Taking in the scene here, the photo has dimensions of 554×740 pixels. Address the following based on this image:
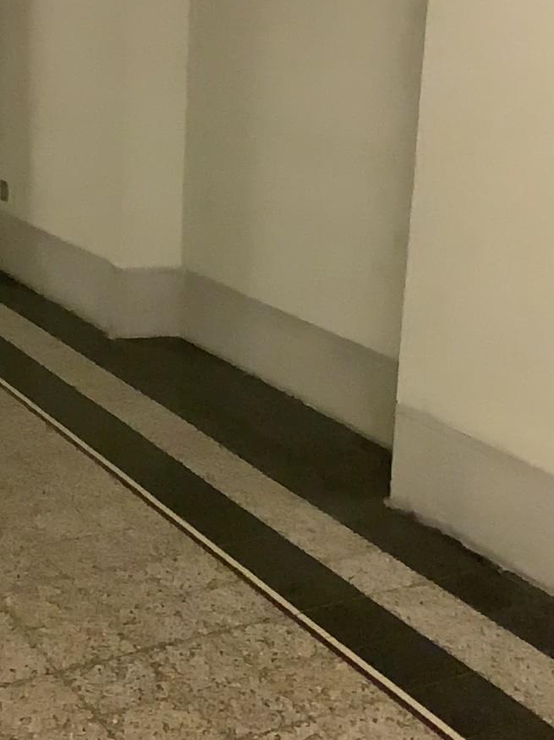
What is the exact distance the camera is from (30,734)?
2.76 metres

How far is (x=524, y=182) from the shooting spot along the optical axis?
3.46 metres

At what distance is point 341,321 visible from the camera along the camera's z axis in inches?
184

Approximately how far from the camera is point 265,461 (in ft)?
14.0

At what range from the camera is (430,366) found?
13.0ft

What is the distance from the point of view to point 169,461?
420cm

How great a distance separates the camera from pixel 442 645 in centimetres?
323

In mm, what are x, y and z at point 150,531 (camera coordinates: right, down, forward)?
(-347, 441, 3732)

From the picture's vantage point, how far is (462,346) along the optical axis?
381cm

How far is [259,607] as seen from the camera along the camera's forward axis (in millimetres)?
3364
